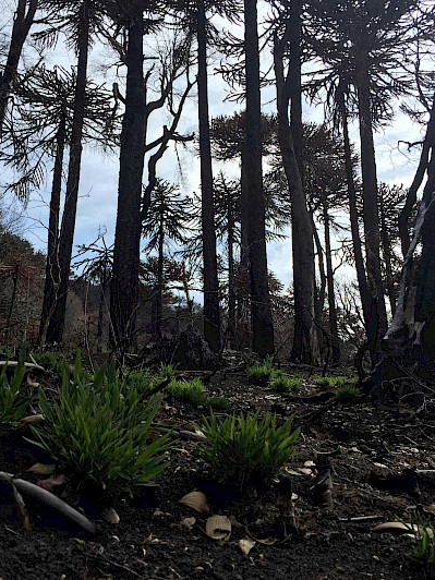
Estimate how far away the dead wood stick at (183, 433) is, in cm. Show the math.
Opposite edges: (153, 429), (207, 438)
Real size ≈ 26.8 cm
Apparent size = √((207 − 153)² + (438 − 429)²) = 55 px
Focal length ≈ 490 px
Depth = focal length × real size / apparent size = 490 × 26.8 / 55 = 238.8 cm
